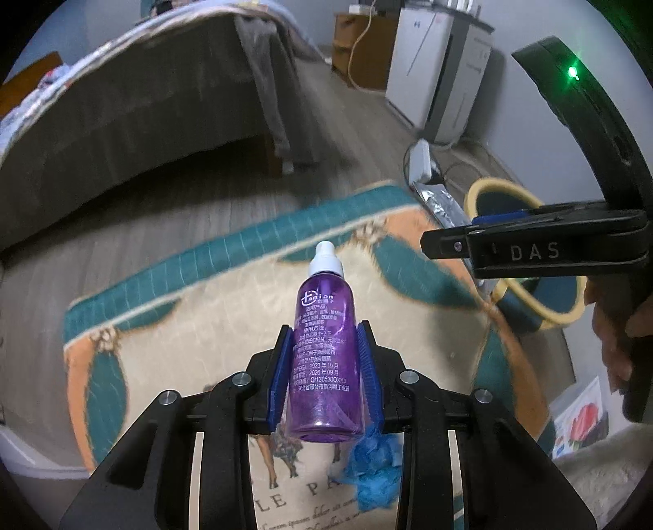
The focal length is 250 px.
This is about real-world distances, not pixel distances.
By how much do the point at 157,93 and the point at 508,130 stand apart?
44.34 inches

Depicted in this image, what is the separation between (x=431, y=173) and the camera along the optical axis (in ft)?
2.12

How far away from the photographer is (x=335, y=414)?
0.08 metres

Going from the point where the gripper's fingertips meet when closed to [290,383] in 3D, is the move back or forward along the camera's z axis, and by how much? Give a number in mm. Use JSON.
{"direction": "back", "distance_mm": 33}

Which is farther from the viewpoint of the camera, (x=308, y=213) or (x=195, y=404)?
(x=308, y=213)

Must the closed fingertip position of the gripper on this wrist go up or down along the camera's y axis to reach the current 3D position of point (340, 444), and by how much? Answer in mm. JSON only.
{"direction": "down", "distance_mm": 111}

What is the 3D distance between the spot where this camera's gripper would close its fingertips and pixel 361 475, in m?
0.13

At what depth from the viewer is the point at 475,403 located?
0.198ft

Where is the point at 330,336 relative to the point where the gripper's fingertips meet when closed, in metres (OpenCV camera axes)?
(0.002, -0.006, -0.024)

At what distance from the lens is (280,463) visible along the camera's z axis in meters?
0.16

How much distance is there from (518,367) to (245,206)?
0.65 m

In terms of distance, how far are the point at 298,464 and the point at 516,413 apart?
0.22m

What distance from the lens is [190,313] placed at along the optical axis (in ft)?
0.72

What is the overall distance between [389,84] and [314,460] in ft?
4.38

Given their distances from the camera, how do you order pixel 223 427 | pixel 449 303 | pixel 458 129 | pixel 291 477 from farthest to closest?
pixel 458 129 → pixel 449 303 → pixel 291 477 → pixel 223 427

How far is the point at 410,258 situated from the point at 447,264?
0.151ft

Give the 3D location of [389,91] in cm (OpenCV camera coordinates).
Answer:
(30.2, -85.6, 96.3)

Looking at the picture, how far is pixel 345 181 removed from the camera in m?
0.69

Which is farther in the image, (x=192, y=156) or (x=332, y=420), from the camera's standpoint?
(x=192, y=156)

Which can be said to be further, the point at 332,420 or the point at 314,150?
the point at 314,150

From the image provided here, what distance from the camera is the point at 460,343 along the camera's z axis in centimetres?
21.6

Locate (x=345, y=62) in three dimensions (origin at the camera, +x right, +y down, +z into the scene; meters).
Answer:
(0.106, -1.237, 1.118)

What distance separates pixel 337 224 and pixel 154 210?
0.62m

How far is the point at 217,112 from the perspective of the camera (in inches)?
18.19

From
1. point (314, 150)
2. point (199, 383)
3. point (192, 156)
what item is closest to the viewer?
point (199, 383)

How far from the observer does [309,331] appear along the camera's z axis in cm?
10.9

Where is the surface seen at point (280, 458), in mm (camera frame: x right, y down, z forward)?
(-39, 158, 164)
